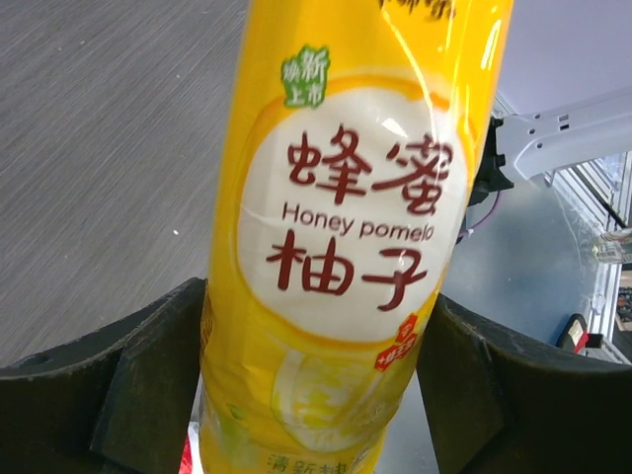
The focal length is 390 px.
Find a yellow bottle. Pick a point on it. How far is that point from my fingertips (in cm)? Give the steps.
Where the fingertips would meet: at (308, 286), depth ≈ 14.9 cm
Yellow bottle: at (362, 101), depth ≈ 8.0 cm
Ahead = object depth - fingertip depth = 8.0 - 14.9 = -6.9 cm
Right of the fingertips ≈ 1.3 cm
Down from the fingertips ≈ -4.7 cm
Distance = sqrt(ahead^2 + right^2 + down^2) = sqrt((-6.9)^2 + 1.3^2 + (-4.7)^2) = 8.4 cm
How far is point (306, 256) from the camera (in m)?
0.090
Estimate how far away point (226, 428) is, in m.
0.114
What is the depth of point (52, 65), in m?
0.359
